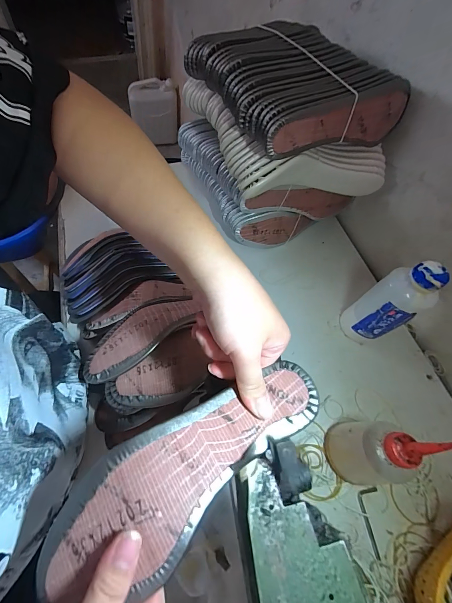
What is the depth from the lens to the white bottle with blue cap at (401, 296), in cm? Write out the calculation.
Edges: (344, 333), (446, 268)
True size parallel to the image plane ≈ 16.2 cm
Apparent size = √((446 − 344)² + (333 − 268)²) = 121 px
Focal length ≈ 300 px
Depth = focal length × true size / apparent size = 300 × 16.2 / 121 = 40.2 cm
